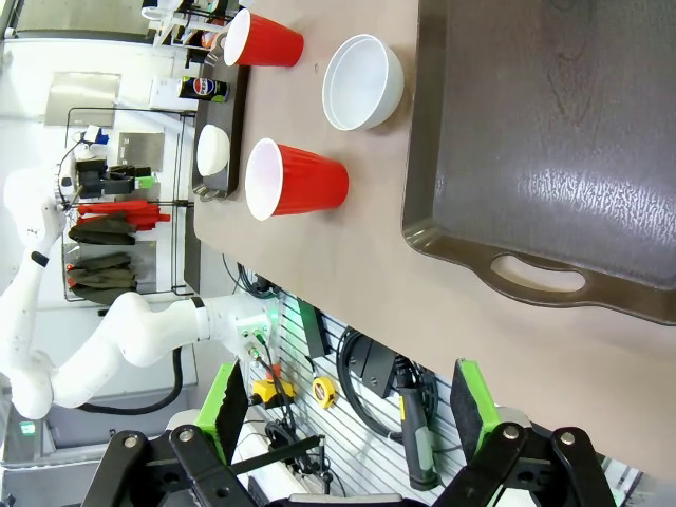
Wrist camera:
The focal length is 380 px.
Estimate the real-world distance between the point at <179, 446> and the point at <508, 385>.
306 millimetres
Give me the range from the camera to the point at <306, 466>.
856 millimetres
How much extra distance from the camera does the point at <98, 85> have compared with the point at <179, 446>?
2825 millimetres
How far is the point at <231, 164> from where the picture was taken?
761 millimetres
I wonder if the point at <508, 385> is further away from the camera than the point at <222, 45>. (yes/no)
No
Estimate how far from the lens the point at <72, 60> is.
2688 millimetres
Calculate the distance from the point at <72, 60> to the point at <231, 164>.
3507 millimetres
